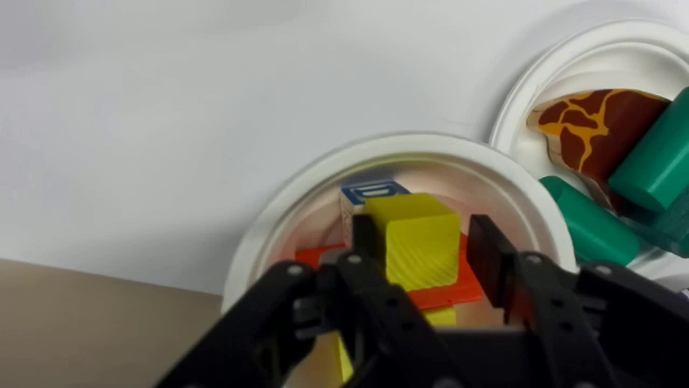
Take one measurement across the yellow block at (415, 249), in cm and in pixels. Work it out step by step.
True size ~ 3.8 cm
Opposite edges: (410, 194), (419, 288)
Size in the image = sqrt((419 - 410)**2 + (288 - 194)**2) = 94 px
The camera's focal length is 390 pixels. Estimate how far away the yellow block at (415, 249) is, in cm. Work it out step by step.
Depth = focal length * true size / size in the image = 390 * 3.8 / 94 = 15.8 cm
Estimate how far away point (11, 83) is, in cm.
18.1
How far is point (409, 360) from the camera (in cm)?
7.6
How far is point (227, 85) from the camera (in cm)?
19.4
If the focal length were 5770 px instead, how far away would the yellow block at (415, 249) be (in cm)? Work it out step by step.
Depth = focal length * true size / size in the image = 5770 * 3.8 / 94 = 233.3 cm
